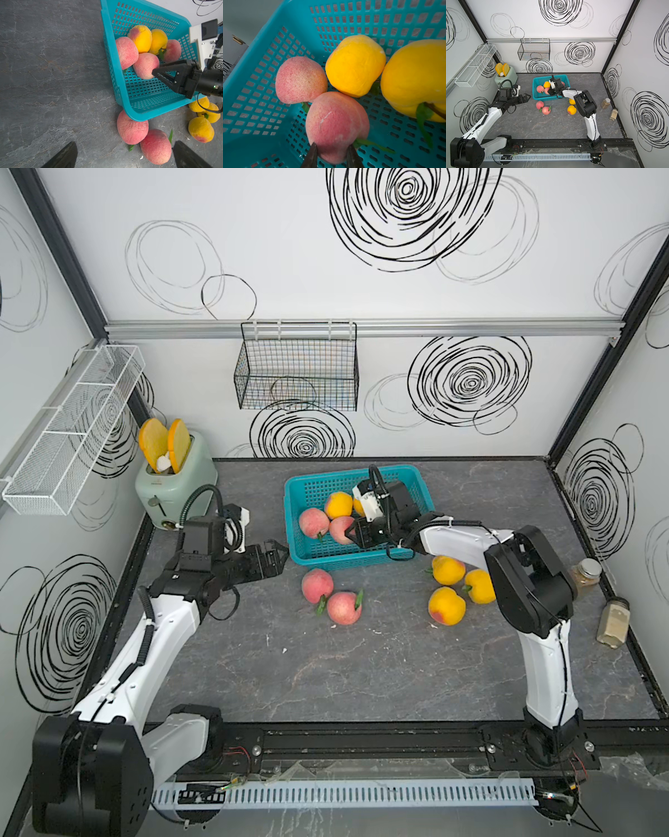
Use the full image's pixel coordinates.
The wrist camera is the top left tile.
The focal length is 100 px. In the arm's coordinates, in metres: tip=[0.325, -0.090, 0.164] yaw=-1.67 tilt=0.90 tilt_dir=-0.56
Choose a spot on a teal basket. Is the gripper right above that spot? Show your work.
Teal basket: pixel (137, 117)
Spot straight below the gripper: (89, 132)
Gap right in the image ≈ 0.056 m
Gap up in the image ≈ 0.027 m
Image right, in the arm's axes = (cos(yaw), sin(yaw)) = (cos(-1.67), sin(-1.67)) = (-0.099, -0.995)
Image up, in the arm's axes = (-sin(yaw), cos(yaw)) = (0.995, -0.099)
Move = gap right · image right + gap up · image up = 0.056 · (-0.099, -0.995) + 0.027 · (0.995, -0.099) = (0.021, -0.058) m
Goal = tip + move = (0.325, -0.090) + (0.021, -0.058) = (0.346, -0.148) m
Distance to move = √(0.021² + (-0.058)²) = 0.062 m
Lined up (within 0.02 m)? 0.062 ≥ 0.02, so no
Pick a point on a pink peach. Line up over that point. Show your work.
Pink peach: pixel (145, 65)
Spot straight below the gripper: (89, 132)
Gap right in the image ≈ 0.117 m
Gap up in the image ≈ 0.153 m
Image right, in the arm's axes = (cos(yaw), sin(yaw)) = (cos(-1.67), sin(-1.67)) = (-0.099, -0.995)
Image up, in the arm's axes = (-sin(yaw), cos(yaw)) = (0.995, -0.099)
Move = gap right · image right + gap up · image up = 0.117 · (-0.099, -0.995) + 0.153 · (0.995, -0.099) = (0.141, -0.132) m
Goal = tip + move = (0.325, -0.090) + (0.141, -0.132) = (0.466, -0.222) m
Distance to move = √(0.141² + (-0.132)²) = 0.193 m
Lined up already (within 0.02 m)? 0.193 ≥ 0.02, so no
